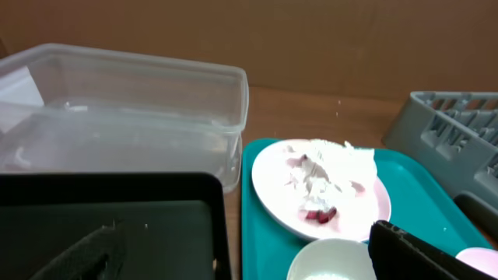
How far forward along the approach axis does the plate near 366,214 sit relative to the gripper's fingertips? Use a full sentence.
The fingertips would draw level with the plate near 366,214 after a forward move of 17.9 cm.

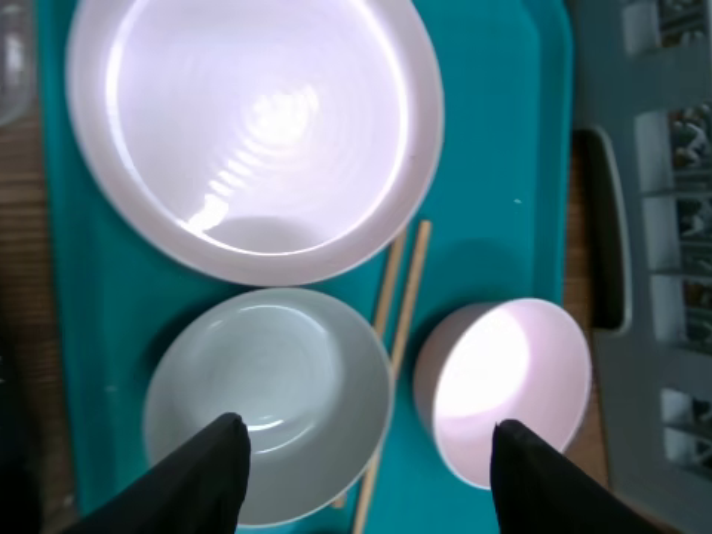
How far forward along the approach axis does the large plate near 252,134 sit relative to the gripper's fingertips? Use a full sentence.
The fingertips would draw level with the large plate near 252,134 after a forward move of 18.8 cm.

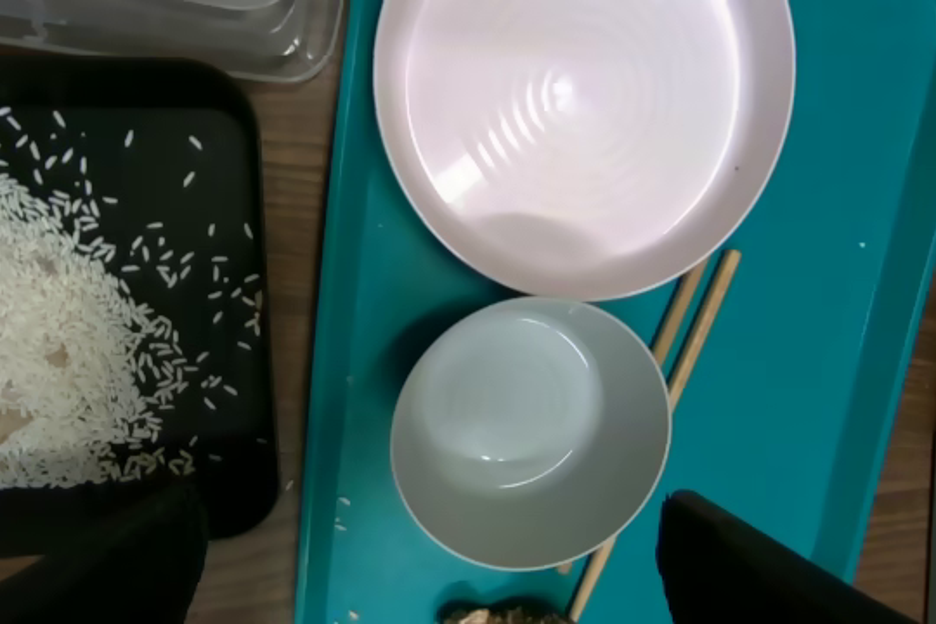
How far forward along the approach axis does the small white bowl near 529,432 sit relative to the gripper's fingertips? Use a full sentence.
The fingertips would draw level with the small white bowl near 529,432 after a forward move of 15.3 cm.

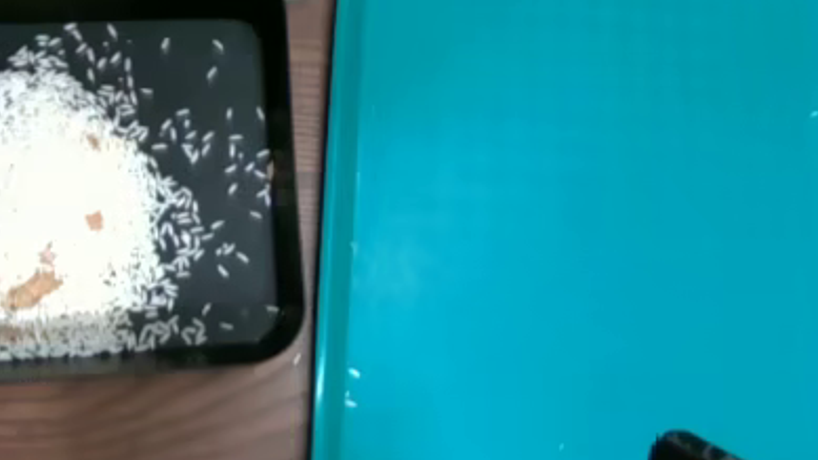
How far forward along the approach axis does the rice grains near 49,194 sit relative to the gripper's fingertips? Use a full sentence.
The fingertips would draw level with the rice grains near 49,194 after a forward move of 22.5 cm.

